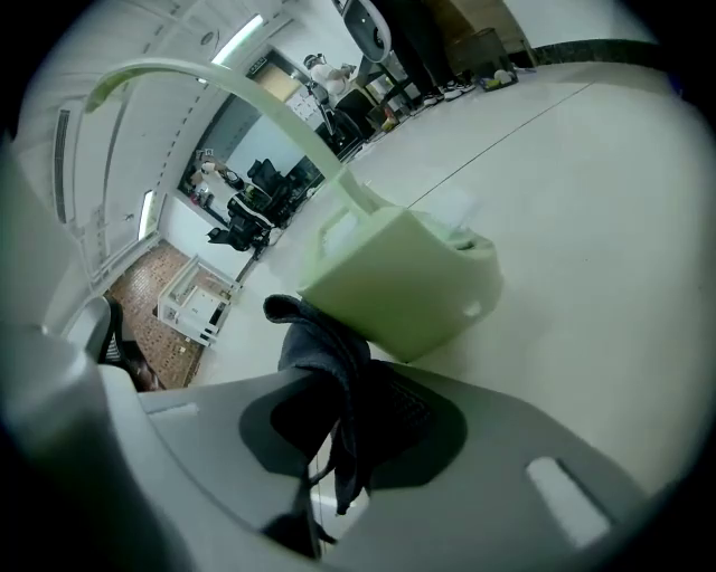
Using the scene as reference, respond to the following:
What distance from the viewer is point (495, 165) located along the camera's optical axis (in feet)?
0.58

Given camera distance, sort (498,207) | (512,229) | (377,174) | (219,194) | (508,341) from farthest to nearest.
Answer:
1. (219,194)
2. (377,174)
3. (498,207)
4. (512,229)
5. (508,341)

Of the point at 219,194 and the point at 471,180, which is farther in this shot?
the point at 219,194

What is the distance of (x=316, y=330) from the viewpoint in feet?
0.32

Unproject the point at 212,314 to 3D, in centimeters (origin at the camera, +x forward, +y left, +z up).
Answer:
(282.8, 304.9, -71.4)

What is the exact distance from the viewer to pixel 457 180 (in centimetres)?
22.0

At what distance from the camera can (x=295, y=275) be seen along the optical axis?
18.90 inches

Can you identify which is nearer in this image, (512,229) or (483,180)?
(512,229)

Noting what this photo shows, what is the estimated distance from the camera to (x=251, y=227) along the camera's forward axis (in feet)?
7.75

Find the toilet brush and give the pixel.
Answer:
[397,274]

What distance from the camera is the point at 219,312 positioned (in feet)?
9.95

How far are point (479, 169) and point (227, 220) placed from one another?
448.8 centimetres

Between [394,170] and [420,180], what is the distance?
190 mm

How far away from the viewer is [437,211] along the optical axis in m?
0.21

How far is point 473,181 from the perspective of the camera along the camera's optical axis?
0.633 feet

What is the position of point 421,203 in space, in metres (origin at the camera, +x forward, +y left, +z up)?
(0.250, -0.100, 0.123)

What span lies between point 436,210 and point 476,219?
0.214ft

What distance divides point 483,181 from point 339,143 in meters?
3.51
